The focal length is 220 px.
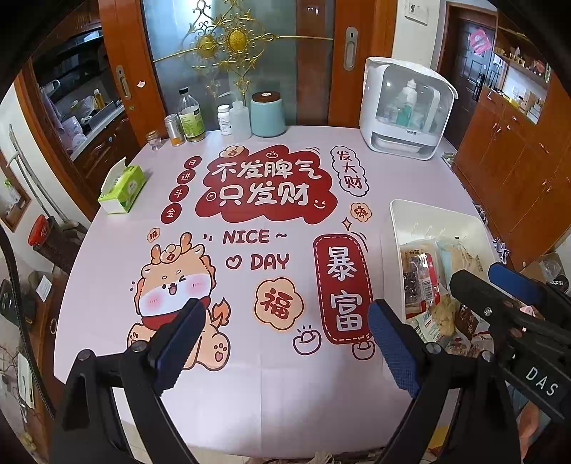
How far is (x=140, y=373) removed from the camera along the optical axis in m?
0.06

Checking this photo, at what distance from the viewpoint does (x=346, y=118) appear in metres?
0.68

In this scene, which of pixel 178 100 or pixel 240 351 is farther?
pixel 178 100

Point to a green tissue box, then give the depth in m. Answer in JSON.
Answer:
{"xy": [123, 186], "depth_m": 0.452}

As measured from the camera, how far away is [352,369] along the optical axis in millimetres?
287

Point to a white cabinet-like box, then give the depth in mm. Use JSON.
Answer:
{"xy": [407, 106], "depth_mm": 473}

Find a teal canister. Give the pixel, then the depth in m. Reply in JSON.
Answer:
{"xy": [268, 114], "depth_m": 0.577}

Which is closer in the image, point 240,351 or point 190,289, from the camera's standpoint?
point 240,351

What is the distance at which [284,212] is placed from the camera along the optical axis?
464 millimetres

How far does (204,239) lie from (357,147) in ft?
1.71

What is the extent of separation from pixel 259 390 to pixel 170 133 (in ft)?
2.53

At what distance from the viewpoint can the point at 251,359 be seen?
0.30 meters

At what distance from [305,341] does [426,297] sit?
208mm

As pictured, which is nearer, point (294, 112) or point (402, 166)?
point (402, 166)

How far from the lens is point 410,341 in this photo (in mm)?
72

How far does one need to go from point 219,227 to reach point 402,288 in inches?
14.15

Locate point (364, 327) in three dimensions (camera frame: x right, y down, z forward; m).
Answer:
(0.133, 0.140, 0.325)

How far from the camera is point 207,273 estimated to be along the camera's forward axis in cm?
38.7

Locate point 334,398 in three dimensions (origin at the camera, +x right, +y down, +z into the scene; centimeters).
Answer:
(7.7, 23.5, 26.3)

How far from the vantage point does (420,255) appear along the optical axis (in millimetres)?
315
